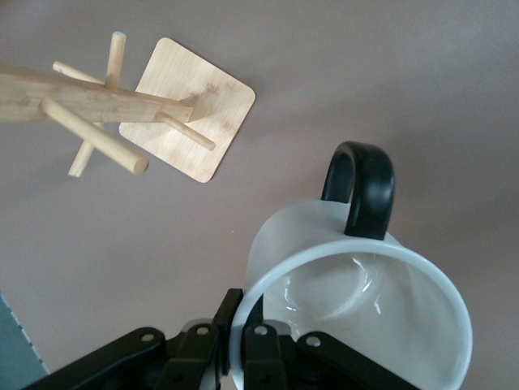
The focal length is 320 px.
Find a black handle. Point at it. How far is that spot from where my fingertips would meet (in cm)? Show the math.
Where the fingertips would meet: pixel (242, 317), depth ≈ 16.4 cm
Black handle: pixel (361, 168), depth ≈ 11.5 cm
Forward = object depth - fingertip depth = 11.5 - 16.4 = -4.9 cm
Right of the fingertips ≈ 4.7 cm
Down from the fingertips ≈ -7.3 cm
Straight-line distance = √(forward² + right² + down²) = √((-4.9)² + 4.7² + (-7.3)²) = 10.0 cm
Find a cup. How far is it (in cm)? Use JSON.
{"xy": [349, 283], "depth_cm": 19.0}
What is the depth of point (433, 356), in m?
0.142
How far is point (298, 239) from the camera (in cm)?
12.4
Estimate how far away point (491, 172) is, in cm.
46.5
